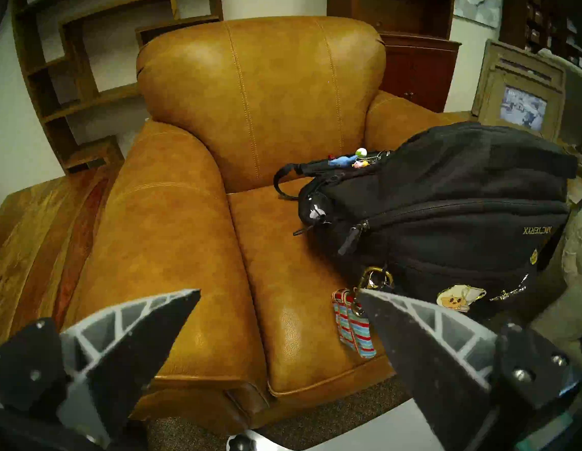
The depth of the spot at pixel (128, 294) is 274 millimetres.
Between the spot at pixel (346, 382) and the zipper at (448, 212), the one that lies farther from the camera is the spot at pixel (346, 382).
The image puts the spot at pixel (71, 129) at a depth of 1326 millimetres.
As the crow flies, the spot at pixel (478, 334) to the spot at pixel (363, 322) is 260 millimetres.
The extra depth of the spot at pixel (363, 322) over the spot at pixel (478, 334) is 241 millimetres.
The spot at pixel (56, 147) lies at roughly 1147 millimetres from the camera.
